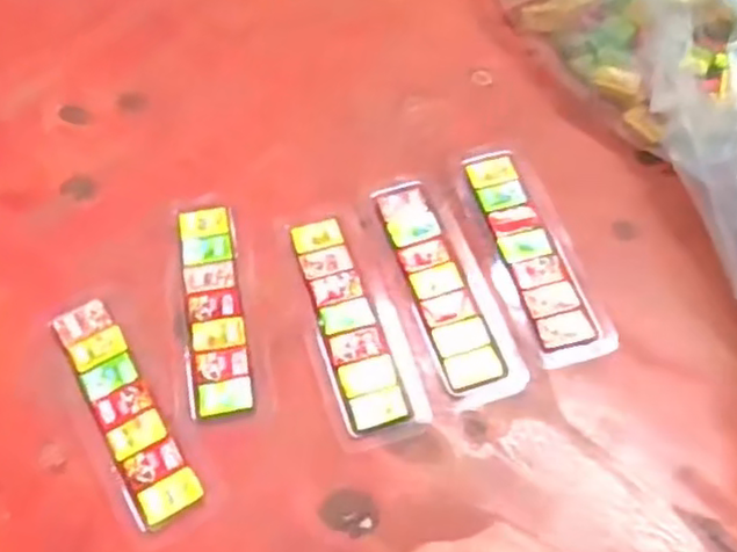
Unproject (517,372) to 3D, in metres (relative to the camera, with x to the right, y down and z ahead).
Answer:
(0.073, 0.047, 0.382)

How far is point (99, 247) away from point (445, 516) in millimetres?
235

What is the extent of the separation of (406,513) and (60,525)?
0.157 meters

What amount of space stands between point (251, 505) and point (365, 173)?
7.70 inches

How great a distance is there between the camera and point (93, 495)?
14.17 inches

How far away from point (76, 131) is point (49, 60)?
65 millimetres

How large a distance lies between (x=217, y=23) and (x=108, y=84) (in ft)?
0.280

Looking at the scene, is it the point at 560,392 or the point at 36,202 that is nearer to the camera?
the point at 560,392

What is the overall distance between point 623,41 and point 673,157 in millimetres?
100

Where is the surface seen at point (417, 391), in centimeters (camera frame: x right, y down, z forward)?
(2.4, 5.6, 38.0)

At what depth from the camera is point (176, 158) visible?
0.461 m

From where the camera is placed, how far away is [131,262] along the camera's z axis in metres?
0.422

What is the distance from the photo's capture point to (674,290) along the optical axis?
1.339 feet

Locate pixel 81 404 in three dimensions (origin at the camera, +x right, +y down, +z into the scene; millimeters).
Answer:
(-140, 62, 380)

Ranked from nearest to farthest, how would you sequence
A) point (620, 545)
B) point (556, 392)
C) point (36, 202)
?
point (620, 545) → point (556, 392) → point (36, 202)

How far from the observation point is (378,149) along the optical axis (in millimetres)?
464

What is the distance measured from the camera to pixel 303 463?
0.368 metres

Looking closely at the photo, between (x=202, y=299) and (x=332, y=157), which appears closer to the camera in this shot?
(x=202, y=299)

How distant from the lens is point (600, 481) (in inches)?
14.31

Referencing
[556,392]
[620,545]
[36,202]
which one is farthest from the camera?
[36,202]

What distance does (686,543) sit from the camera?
34.7cm

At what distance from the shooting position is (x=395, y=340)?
39.0 cm

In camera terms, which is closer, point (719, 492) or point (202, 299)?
point (719, 492)
